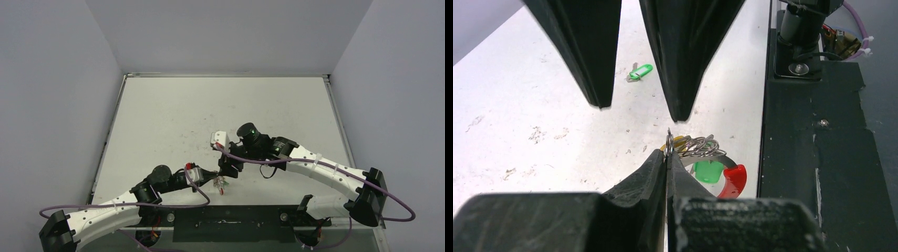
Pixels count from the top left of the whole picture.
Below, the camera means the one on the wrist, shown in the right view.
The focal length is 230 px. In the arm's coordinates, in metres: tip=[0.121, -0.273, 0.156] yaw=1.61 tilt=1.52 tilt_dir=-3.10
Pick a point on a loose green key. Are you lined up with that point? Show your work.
Loose green key: at (640, 72)
Spot straight below the gripper: (686, 217)
Gap right in the picture ≈ -0.079 m
Gap up in the picture ≈ 0.260 m
Picture right, in the arm's axes = (cos(yaw), sin(yaw)) = (cos(1.61), sin(1.61)) = (-0.039, 0.999)
Picture up, in the arm's axes = (-sin(yaw), cos(yaw)) = (-0.999, -0.039)
Move = gap right · picture right + gap up · picture up = -0.079 · (-0.039, 0.999) + 0.260 · (-0.999, -0.039) = (-0.257, -0.089) m
Goal = tip + move = (0.121, -0.273) + (-0.257, -0.089) = (-0.136, -0.362) m
Distance to move = √((-0.257)² + (-0.089)²) = 0.272 m
Lined up (within 0.02 m)? 0.272 ≥ 0.02, so no
